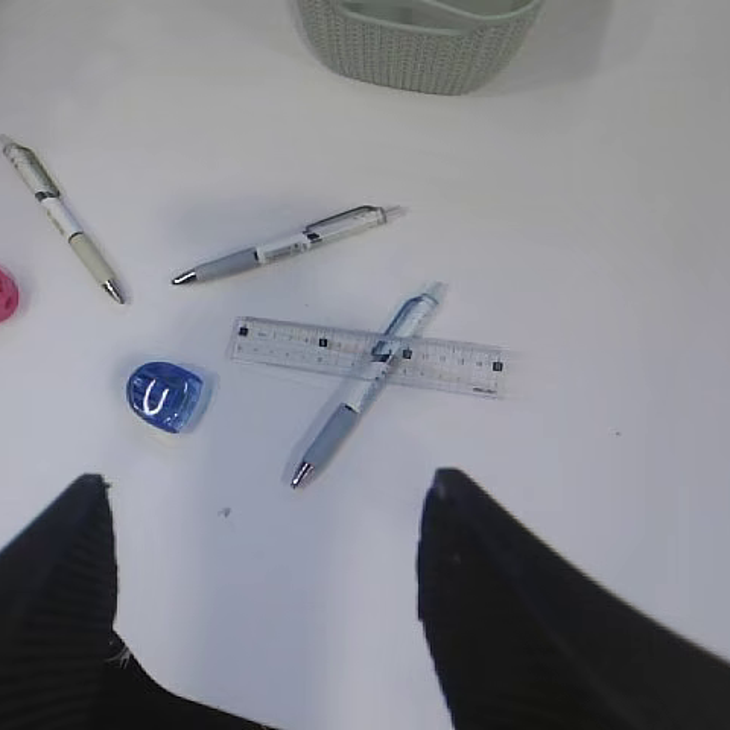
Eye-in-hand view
Where does the pen holder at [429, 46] lie vertically with respect to the gripper's line of approach, according to the wrist camera? Measure in millimetres.
up by 47
How far is the grey pen at [352, 221] laterally from where the fingertips are? Measure in millimetres.
right by 62
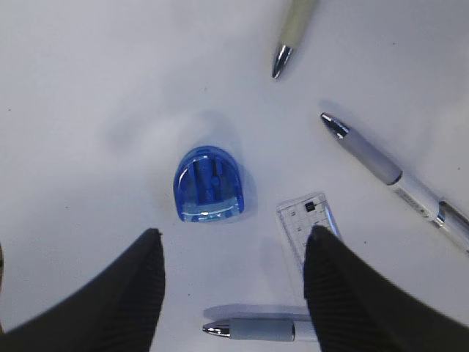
Where does the beige pen at [300, 12] lie vertically with respect to the gripper's line of approach, according to the wrist camera? Measure in millimetres.
up by 67
How far is the beige pen at [300, 12] laterally from where the fingertips are? Measure in millimetres.
right by 36
